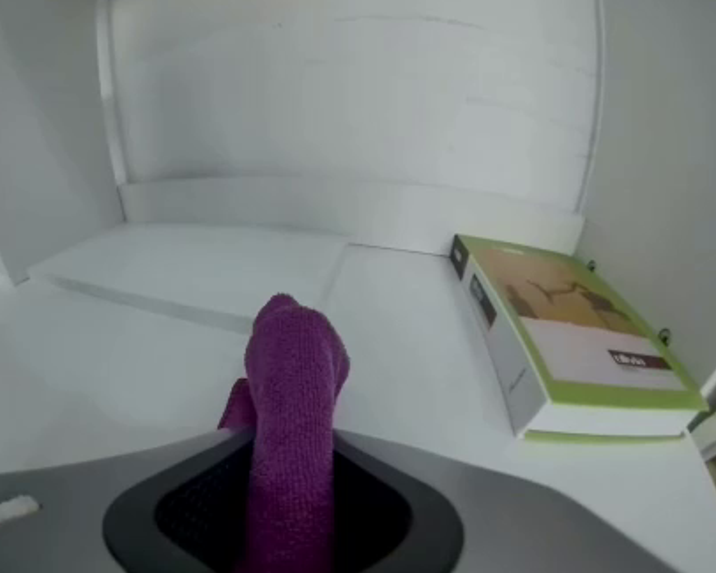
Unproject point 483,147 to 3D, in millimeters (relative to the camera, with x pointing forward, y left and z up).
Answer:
(294, -151, 160)

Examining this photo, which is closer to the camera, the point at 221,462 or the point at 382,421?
the point at 221,462

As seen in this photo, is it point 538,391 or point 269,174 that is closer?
point 538,391

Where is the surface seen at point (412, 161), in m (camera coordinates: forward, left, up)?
(0.311, -0.069, 0.147)

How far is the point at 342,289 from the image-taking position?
0.796 feet

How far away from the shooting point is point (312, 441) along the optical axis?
0.072 m

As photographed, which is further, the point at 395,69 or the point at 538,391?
the point at 395,69

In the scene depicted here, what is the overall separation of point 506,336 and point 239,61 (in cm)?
40.9

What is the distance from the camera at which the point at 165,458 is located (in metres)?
0.057

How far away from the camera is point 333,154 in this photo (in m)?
0.316

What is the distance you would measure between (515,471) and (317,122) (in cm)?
36.5

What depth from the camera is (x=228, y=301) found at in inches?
7.28

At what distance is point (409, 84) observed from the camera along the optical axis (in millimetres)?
270

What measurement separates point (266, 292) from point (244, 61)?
1.005 feet

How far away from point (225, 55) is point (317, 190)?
8.77 inches

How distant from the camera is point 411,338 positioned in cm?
19.2

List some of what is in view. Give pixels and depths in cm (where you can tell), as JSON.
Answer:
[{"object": "book", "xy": [578, 335]}, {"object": "tabletop", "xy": [85, 366], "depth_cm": 11.8}, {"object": "cloth", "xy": [296, 366], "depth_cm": 8.5}]

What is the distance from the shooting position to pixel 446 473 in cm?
7.1
